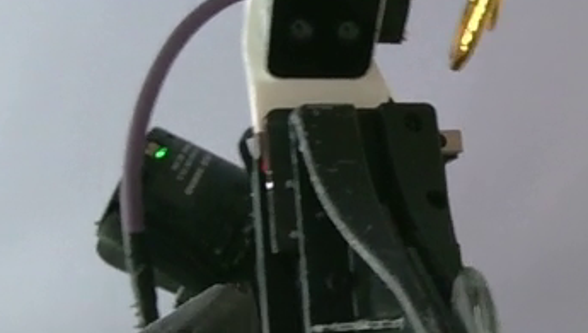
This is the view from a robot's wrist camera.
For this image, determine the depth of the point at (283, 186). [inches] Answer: 10.2
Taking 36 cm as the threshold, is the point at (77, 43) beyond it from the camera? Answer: yes
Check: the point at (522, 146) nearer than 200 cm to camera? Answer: yes
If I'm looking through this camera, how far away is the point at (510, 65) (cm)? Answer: 76.7
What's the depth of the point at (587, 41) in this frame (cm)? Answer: 75.5
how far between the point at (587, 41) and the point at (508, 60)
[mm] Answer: 88
